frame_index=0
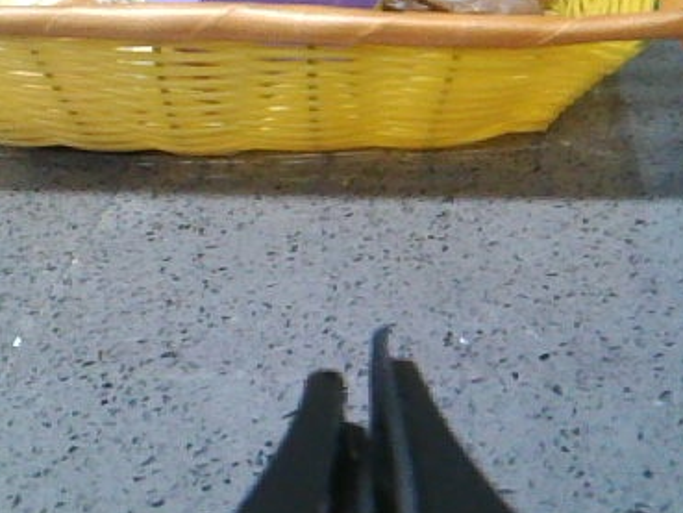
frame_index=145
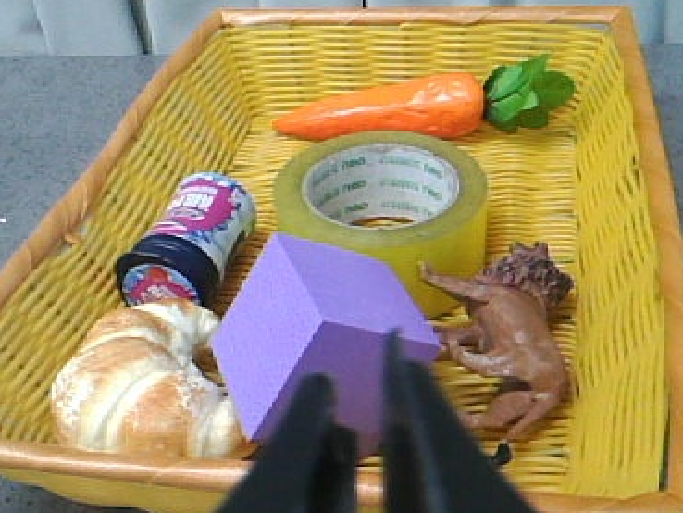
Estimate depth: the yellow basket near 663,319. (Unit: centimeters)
35.5 centimetres

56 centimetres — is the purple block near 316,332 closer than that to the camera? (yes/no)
Yes

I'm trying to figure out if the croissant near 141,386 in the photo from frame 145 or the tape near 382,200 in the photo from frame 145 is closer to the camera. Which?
The croissant

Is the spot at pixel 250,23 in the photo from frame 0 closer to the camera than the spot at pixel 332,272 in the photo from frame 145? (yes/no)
Yes

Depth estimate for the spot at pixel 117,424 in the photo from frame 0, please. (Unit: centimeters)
21.4 centimetres

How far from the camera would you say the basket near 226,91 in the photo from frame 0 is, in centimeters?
27.1 centimetres

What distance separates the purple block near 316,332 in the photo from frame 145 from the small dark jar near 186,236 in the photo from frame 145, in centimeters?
13.9 centimetres

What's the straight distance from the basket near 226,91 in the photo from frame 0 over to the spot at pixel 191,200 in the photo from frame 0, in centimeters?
4.1 centimetres

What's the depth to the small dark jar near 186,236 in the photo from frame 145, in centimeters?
44.6 centimetres

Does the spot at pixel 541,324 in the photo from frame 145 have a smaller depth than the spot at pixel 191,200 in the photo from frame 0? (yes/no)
No

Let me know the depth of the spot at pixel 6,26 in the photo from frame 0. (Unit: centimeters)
25.5 centimetres

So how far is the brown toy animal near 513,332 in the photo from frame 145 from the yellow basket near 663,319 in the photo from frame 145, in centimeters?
6.5 centimetres

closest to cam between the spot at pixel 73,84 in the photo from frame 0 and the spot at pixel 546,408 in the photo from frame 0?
The spot at pixel 546,408 in the photo from frame 0

